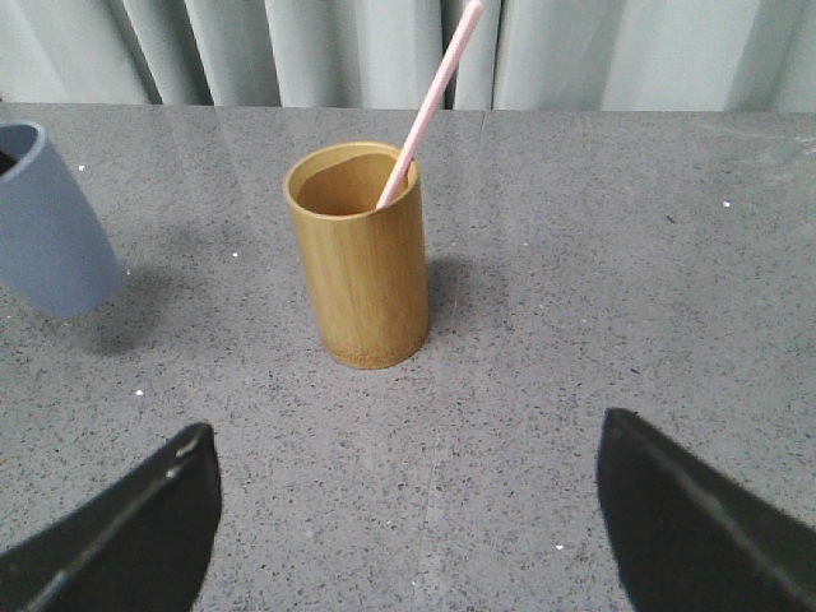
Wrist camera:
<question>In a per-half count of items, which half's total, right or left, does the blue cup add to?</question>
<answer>left</answer>
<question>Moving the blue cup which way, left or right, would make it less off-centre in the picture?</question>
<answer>right</answer>
